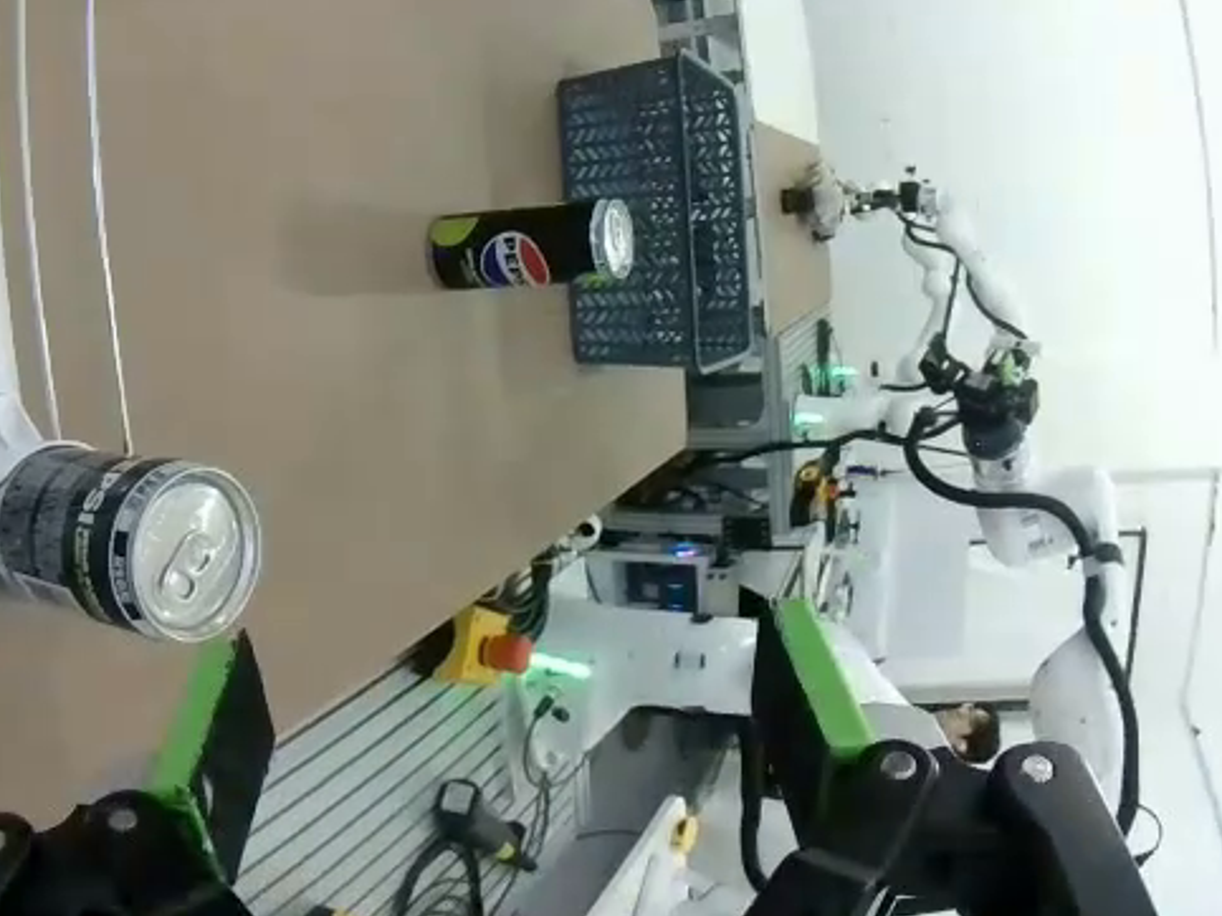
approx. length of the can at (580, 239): 0.148m.
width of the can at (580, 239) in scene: 0.052m.
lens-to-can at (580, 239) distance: 0.588m.
